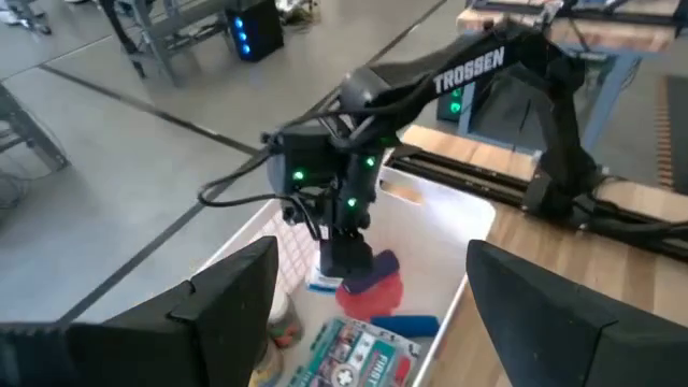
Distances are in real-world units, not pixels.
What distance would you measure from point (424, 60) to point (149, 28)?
11.490ft

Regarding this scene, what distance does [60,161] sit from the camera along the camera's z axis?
2.590 metres

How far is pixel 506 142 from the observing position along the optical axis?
2075 millimetres

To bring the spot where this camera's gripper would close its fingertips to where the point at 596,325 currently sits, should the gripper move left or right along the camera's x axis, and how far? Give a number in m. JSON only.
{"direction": "right", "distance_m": 0.033}

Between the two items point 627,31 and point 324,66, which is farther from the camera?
point 324,66

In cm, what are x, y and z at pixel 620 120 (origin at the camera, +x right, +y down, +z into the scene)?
(182.8, -50.3, 229.2)

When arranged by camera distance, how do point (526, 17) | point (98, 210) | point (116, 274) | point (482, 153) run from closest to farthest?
point (482, 153) → point (526, 17) → point (116, 274) → point (98, 210)

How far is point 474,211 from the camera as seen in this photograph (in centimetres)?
49.6

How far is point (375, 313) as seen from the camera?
1.927 feet

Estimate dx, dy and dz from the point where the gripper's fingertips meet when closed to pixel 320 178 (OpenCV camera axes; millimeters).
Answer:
(-38, -38, 267)

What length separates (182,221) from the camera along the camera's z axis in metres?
2.059

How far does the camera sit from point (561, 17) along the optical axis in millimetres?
1440

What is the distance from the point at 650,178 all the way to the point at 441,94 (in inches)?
86.75

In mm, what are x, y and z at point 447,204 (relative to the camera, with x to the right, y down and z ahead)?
(151, 12, 520)

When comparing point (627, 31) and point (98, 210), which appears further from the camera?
point (98, 210)

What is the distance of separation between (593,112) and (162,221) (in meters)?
2.322

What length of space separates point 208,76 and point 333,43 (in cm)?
135.2

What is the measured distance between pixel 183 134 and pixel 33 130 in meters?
0.974

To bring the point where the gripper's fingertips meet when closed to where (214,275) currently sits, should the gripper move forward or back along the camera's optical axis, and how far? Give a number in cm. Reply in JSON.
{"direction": "back", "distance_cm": 3.3}

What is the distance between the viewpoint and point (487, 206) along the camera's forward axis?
476 mm

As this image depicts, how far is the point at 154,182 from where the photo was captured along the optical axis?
7.736 feet

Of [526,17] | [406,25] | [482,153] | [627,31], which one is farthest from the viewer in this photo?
[406,25]

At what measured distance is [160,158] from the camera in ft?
8.356

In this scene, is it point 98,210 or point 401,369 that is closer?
point 401,369

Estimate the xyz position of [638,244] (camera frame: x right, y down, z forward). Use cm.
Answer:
(54.6, 9.0, 64.4)

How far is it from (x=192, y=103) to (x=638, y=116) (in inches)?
134.74

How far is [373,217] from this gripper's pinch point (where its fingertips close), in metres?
0.544
